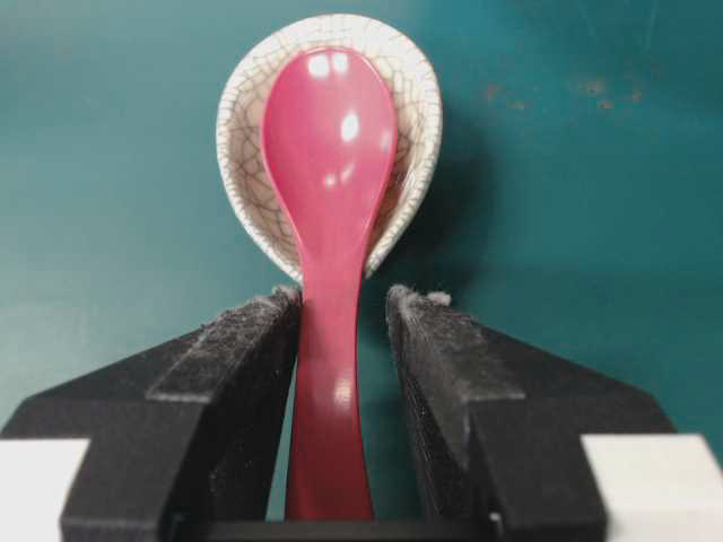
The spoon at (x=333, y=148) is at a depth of 20 centimetres.
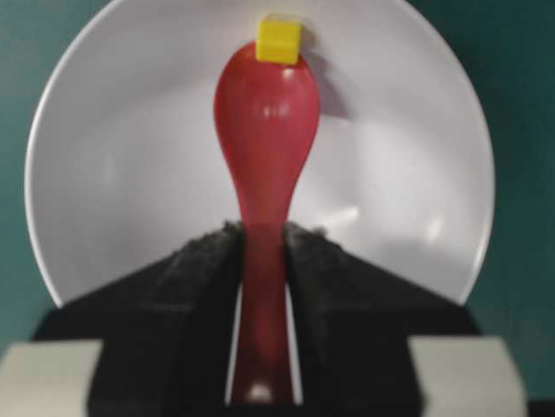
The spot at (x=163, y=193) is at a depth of 24 centimetres.
